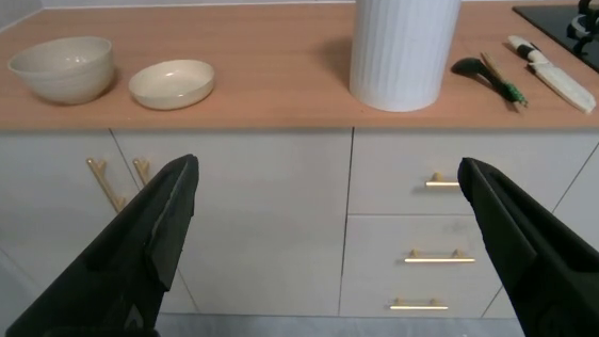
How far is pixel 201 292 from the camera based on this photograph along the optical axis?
89.8cm

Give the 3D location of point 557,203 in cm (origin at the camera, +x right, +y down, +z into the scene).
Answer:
(47.9, 6.4, 62.9)

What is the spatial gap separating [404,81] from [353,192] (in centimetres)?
22.1

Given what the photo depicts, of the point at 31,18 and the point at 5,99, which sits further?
the point at 31,18

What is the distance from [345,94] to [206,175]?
27.1cm

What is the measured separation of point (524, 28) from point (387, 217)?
0.52 meters

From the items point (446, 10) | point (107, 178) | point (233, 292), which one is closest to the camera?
point (446, 10)

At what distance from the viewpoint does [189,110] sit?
519 millimetres

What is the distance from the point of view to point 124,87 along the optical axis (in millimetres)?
584

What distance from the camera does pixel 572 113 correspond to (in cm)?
49.8

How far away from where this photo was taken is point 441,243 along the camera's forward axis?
2.335ft

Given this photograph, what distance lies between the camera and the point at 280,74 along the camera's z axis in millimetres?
607

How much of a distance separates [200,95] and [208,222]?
27.2 centimetres

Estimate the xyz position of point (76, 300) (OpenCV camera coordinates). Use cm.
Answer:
(-5.2, 3.1, 8.1)

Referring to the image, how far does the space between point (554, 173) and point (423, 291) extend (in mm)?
417

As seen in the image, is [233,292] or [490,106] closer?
[490,106]

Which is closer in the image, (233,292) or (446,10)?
(446,10)

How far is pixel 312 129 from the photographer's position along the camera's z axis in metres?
0.53

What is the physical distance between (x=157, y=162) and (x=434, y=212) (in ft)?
1.66

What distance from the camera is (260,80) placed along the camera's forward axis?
1.936ft

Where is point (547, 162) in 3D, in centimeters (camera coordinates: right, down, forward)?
(41.0, -1.0, 56.3)

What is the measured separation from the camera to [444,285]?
826 mm

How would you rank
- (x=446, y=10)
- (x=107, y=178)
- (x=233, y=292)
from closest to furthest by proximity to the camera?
(x=446, y=10), (x=107, y=178), (x=233, y=292)
